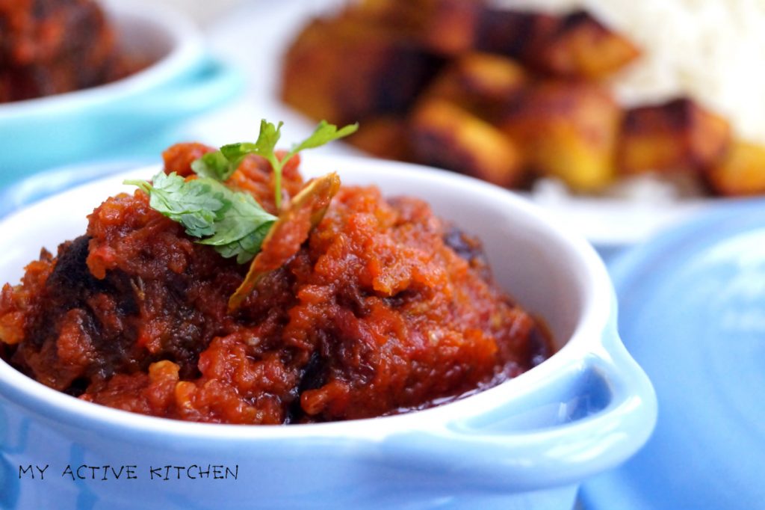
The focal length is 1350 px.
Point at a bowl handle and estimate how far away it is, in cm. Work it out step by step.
Location: (544, 426)
Opposite edges: (414, 468), (652, 392)
Size in pixels = √((652 - 414)² + (468 - 392)²) = 250 px
True size ≈ 3.8 cm
Distance = focal length × true size / size in pixels = 1350 × 3.8 / 250 = 20.5 cm
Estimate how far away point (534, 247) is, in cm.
26.7
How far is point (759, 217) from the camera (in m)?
0.333
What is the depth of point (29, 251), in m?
0.256
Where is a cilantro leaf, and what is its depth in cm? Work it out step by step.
Location: (267, 151)
Opposite edges: (194, 170), (358, 128)
Size in pixels = √((358 - 194)² + (170 - 128)²) = 169 px
True size ≈ 3.0 cm
Distance = focal length × true size / size in pixels = 1350 × 3.0 / 169 = 24.0 cm
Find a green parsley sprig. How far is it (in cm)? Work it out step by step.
Location: (223, 202)
Opposite edges: (175, 220), (356, 124)
Size in pixels = √((356 - 175)² + (220 - 124)²) = 205 px
True size ≈ 3.5 cm
Distance = focal length × true size / size in pixels = 1350 × 3.5 / 205 = 23.0 cm
